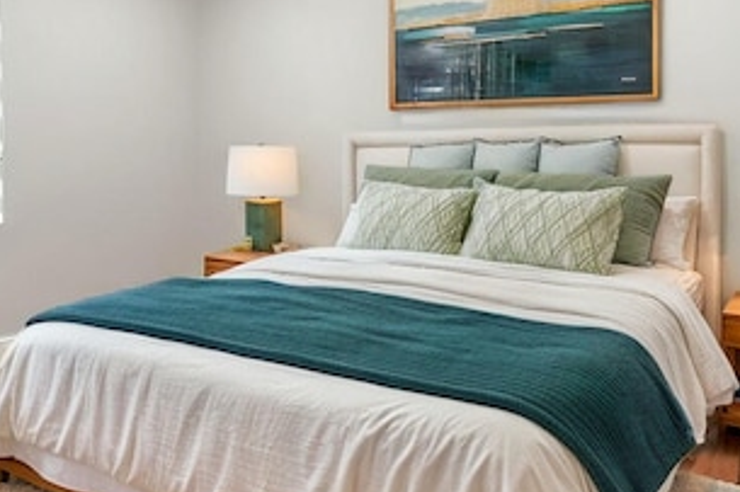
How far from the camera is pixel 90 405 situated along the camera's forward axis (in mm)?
2220

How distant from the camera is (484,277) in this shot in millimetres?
2733

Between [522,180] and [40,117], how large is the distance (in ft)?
8.65

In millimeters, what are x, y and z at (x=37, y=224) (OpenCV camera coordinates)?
(-1829, -137, 4018)

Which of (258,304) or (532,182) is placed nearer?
(258,304)

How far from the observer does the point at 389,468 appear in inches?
66.1

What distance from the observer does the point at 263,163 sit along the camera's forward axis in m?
4.14

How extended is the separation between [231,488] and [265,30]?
10.8ft

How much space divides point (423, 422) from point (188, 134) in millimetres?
3653

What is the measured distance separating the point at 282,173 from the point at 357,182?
1.45 feet

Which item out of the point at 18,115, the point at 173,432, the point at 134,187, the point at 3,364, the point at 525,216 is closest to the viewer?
the point at 173,432

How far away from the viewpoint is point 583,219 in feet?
9.39

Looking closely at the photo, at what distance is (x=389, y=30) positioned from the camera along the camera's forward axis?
406 centimetres

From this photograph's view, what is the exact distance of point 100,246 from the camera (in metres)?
4.38

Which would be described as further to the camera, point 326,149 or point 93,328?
point 326,149

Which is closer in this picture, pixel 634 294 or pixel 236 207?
pixel 634 294

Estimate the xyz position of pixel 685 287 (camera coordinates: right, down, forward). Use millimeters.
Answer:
(1233, 151, 2826)

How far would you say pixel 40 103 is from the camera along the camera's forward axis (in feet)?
12.9

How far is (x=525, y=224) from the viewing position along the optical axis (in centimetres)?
296

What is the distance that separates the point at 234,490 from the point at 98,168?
9.53ft

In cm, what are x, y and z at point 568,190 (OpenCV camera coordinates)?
(87, -25, 311)

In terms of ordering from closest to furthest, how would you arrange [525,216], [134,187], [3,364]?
[3,364] < [525,216] < [134,187]

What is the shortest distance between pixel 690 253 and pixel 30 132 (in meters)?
3.41
